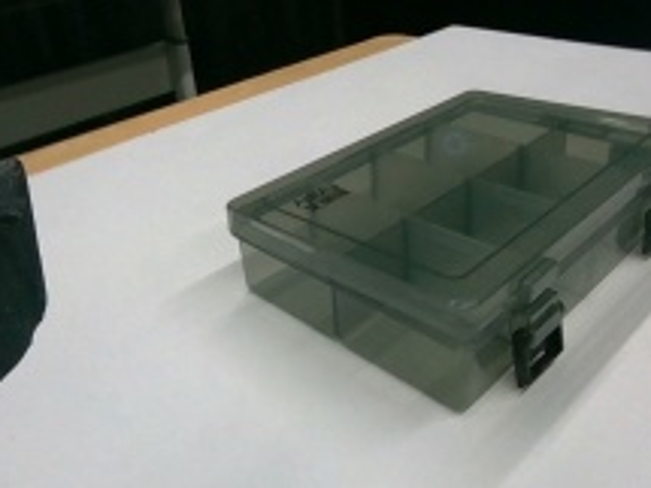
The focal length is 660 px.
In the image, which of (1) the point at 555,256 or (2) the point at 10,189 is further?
(1) the point at 555,256

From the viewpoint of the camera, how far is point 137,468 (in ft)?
0.755

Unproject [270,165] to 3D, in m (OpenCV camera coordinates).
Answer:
(-0.037, -0.054, 0.444)

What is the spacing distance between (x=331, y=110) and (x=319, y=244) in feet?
0.955

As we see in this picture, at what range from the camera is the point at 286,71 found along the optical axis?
70.4 centimetres

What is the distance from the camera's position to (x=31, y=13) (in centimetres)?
192.9

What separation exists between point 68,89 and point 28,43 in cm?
22.4

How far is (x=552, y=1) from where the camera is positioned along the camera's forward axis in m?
1.018

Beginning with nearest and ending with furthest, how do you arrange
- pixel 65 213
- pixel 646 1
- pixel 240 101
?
pixel 65 213
pixel 240 101
pixel 646 1

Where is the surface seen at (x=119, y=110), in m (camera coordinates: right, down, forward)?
(-0.641, -0.415, 2.010)

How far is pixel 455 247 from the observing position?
0.257 m

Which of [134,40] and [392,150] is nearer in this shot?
[392,150]

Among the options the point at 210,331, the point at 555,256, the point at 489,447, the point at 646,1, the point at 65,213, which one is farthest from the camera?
the point at 646,1

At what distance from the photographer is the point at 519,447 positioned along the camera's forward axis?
8.98 inches

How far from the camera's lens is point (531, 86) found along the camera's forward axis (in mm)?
560

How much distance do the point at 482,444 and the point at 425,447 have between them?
20 mm

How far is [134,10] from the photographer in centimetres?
211.8

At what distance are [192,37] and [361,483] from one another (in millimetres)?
2228

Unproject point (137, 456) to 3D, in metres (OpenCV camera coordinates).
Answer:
(-0.066, 0.075, 0.234)

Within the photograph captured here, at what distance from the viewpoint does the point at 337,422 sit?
0.798 ft

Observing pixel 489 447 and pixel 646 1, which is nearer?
pixel 489 447

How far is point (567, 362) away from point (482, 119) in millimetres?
176

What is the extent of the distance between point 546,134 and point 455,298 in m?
0.174
